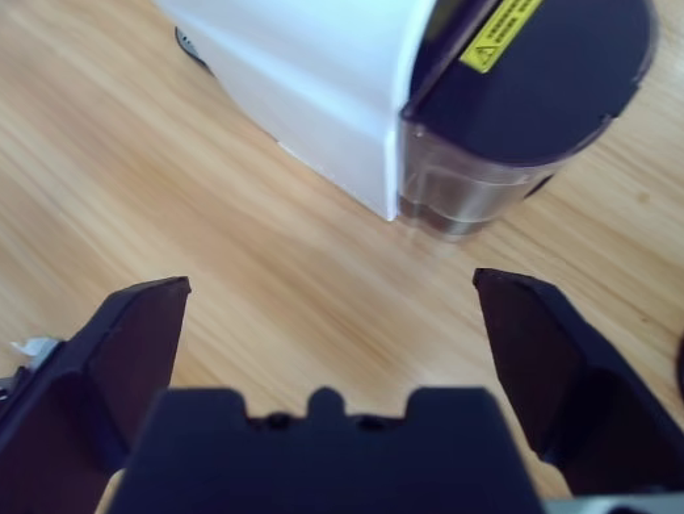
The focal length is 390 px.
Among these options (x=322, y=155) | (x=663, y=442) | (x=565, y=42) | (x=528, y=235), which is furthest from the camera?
(x=528, y=235)

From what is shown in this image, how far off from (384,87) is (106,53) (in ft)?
1.209

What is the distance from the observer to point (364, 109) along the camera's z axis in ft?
0.606

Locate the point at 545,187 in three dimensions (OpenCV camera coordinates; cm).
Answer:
(16.1, -5.4, 32.4)

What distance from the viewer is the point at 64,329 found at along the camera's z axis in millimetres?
355

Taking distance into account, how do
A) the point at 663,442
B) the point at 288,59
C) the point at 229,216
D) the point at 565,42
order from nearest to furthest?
the point at 663,442 → the point at 565,42 → the point at 288,59 → the point at 229,216

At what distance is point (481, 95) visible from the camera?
168 mm

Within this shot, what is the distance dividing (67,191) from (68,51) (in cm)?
14.7

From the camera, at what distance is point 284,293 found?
33.6cm

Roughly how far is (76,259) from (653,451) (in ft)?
1.417

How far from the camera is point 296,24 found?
6.60 inches

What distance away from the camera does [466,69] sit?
171mm

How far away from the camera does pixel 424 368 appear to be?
0.311 m

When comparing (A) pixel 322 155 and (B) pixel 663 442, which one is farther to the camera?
(A) pixel 322 155

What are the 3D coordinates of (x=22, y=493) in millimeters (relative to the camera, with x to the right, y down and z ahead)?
(-51, 37, 55)

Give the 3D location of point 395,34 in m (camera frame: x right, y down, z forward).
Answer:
(0.018, -0.076, 0.143)

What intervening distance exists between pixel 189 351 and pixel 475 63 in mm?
302

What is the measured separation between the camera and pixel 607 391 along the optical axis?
0.073m

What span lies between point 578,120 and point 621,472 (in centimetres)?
13.7

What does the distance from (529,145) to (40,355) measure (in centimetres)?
42.4

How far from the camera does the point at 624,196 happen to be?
315 mm

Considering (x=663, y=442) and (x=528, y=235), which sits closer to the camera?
(x=663, y=442)

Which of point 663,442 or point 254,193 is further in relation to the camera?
point 254,193
